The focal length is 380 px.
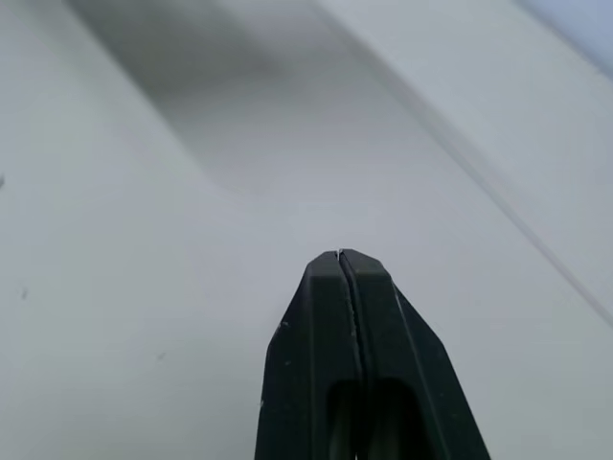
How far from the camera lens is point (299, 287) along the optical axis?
7.9 cm

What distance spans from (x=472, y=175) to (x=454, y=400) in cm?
17.0

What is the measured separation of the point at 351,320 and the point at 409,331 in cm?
1.0

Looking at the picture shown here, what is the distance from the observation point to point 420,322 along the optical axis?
67 mm

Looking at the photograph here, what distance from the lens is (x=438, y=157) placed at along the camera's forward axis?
0.667 feet

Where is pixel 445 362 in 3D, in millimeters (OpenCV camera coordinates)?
(24, 22, 62)

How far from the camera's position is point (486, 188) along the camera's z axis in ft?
0.66

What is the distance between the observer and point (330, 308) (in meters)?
0.07

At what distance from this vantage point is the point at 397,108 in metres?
0.22

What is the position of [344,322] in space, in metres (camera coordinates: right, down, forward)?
(0.008, 0.016, 0.066)

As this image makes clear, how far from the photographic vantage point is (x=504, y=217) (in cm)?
19.3

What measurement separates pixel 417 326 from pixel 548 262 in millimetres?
158

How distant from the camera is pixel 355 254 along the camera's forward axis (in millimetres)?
83

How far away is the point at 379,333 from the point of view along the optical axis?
63 millimetres

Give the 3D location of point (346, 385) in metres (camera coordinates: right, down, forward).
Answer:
(0.007, 0.024, 0.059)

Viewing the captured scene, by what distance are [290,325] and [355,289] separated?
0.01 meters
